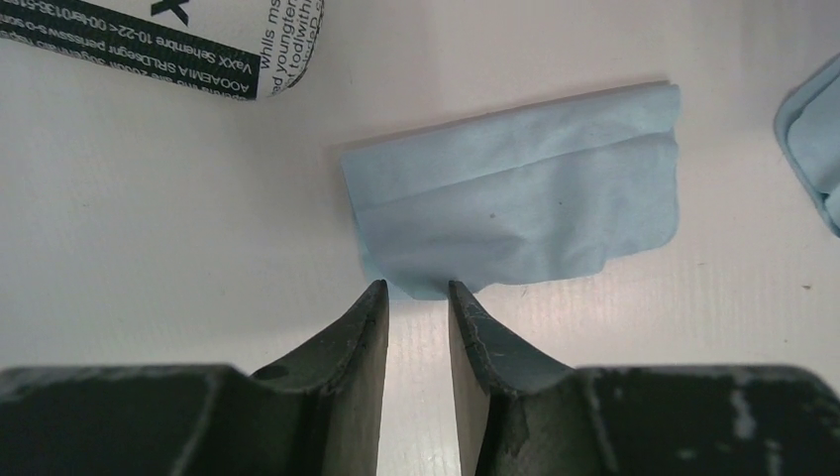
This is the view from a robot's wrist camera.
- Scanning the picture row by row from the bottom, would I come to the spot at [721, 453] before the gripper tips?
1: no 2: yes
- 2: yes
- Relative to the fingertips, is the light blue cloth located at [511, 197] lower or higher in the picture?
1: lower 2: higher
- 2: higher
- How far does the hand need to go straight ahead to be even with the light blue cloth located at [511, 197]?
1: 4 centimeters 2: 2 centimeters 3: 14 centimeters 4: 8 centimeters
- 1: 4 centimeters
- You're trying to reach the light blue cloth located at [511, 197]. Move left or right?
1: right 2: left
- 1: right
